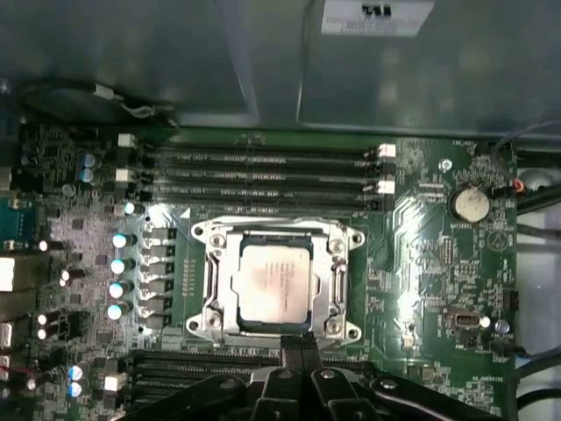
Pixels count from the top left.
Q: distance from camera to the surface at column 319, row 290? Reply in plain English.
A: Looks like 0.20 meters.
Q: Check if the surface at column 276, row 316 is closer to camera than the surface at column 100, row 54. True or false?
A: false
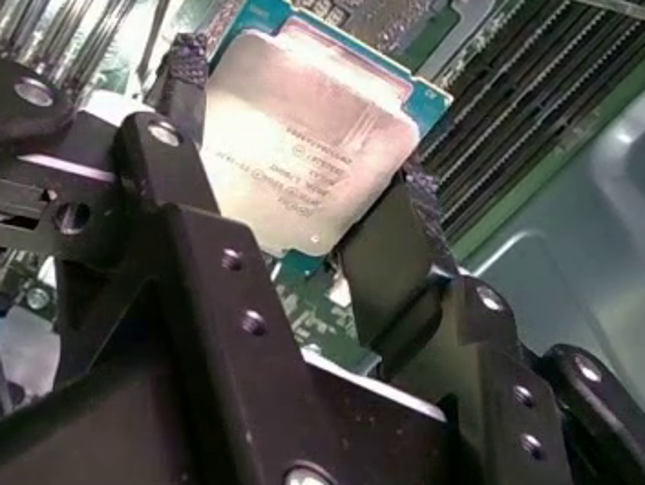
Q: distance from camera to the surface at column 311, row 136? Reply in plain English.
A: Looks like 0.14 meters.
Q: Check if the surface at column 216, row 427 is closer to camera than the surface at column 501, row 412. True or false?
A: true
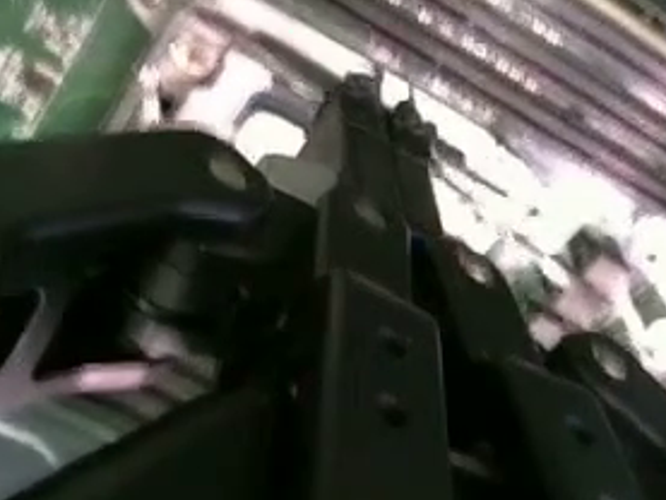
Q: distance from camera to the surface at column 316, row 412? Reply in plain English.
A: Looks like 0.08 meters.
Q: Check if the surface at column 513, row 381 is closer to camera than the surface at column 650, row 56. True or false?
A: true
